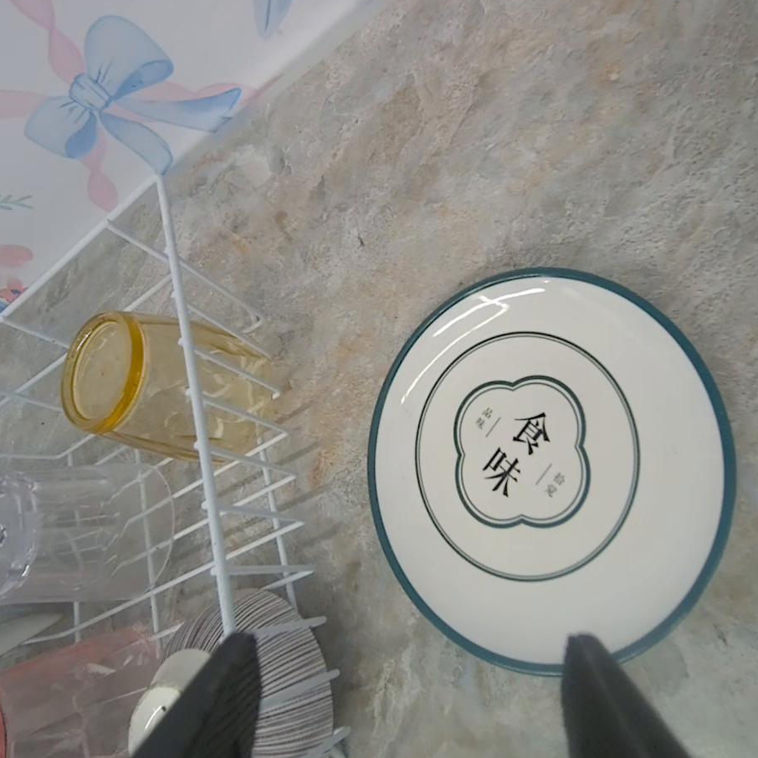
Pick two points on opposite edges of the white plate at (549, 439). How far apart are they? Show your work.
Physical size ≈ 17.8 cm
Edges: (373, 506), (729, 431)
Size in pixels = √((729 − 373)² + (506 − 431)²) = 364 px
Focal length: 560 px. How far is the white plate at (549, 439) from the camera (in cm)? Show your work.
Depth = focal length × physical size ÷ size in pixels = 560 × 17.8 ÷ 364 = 27.4 cm
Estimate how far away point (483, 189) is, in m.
0.34
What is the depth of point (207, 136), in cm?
51.3
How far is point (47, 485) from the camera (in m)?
0.33
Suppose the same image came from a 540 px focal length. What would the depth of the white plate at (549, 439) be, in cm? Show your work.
Depth = focal length × physical size ÷ size in pixels = 540 × 17.8 ÷ 364 = 26.4 cm
